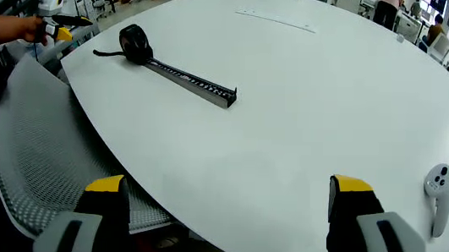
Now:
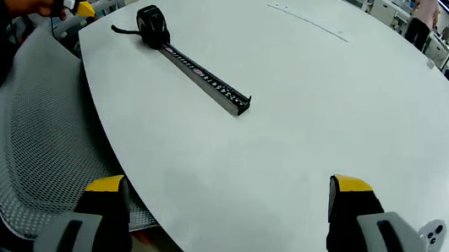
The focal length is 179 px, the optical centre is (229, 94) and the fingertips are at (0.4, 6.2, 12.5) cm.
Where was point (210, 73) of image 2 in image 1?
[195, 76]
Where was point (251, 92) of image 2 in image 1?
[235, 85]
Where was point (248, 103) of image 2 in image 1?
[234, 95]
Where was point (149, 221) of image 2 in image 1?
[159, 219]
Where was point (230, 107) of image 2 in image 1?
[219, 102]
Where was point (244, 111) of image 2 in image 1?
[233, 103]
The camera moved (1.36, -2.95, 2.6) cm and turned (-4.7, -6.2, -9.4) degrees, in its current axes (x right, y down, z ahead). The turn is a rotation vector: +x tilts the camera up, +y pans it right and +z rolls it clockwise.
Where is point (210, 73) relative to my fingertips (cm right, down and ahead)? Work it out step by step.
Match in image 1: (195, 76)
Lens distortion: small
With the camera's turn undone = (195, 76) rotated by (4.7, 6.2, 9.4) degrees = (219, 58)
Parallax in y = 58 - 73 = -15 px
Pixels from centre = 58 - 94 = -36 px
Depth = (focal length * move down - pixels from centre * move ahead) / parallax = (179 * (-2.95) - (-36) * 2.6) / (-15) = (-528.05 - (-93.6)) / (-15) = -434.45 / (-15) = 29.0 cm
Right of the camera: about -3.2 cm
Down from the camera: about -3.5 cm
Offset = (right, down, depth) - fingertips = (-3.2, -3.5, 29.0) - (0.4, 6.2, 12.5) = (-3.6, -9.7, 16.5) cm
If I closed now, would that point be between the fingertips? no
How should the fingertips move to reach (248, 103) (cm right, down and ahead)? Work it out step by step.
Match in image 1: (234, 95)
Lens distortion: small
With the camera's turn undone = (234, 95) rotated by (4.7, 6.2, 9.4) degrees = (254, 83)
Parallax in y = 83 - 103 = -20 px
Pixels from centre = 83 - 94 = -11 px
Depth = (focal length * move down - pixels from centre * move ahead) / parallax = (179 * (-2.95) - (-11) * 2.6) / (-20) = (-528.05 - (-28.6)) / (-20) = -499.45 / (-20) = 25.0 cm
Right of the camera: about 2.5 cm
Down from the camera: about 1.2 cm
Offset = (right, down, depth) - fingertips = (2.5, 1.2, 25.0) - (0.4, 6.2, 12.5) = (2.1, -5.0, 12.5) cm
If I closed now, would that point be between the fingertips? no
